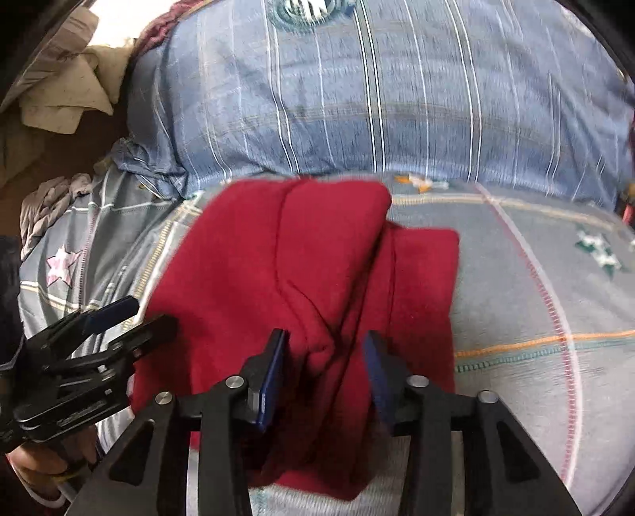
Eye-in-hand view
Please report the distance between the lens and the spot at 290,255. Approximately 0.146 meters.
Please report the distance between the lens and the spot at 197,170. Approximately 0.435 meters.
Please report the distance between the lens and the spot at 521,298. Approximately 0.149 meters.
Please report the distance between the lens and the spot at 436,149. Approximately 0.308 meters.
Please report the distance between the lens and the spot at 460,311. Approximately 0.155 meters.
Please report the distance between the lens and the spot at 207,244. Approximately 0.170 meters.
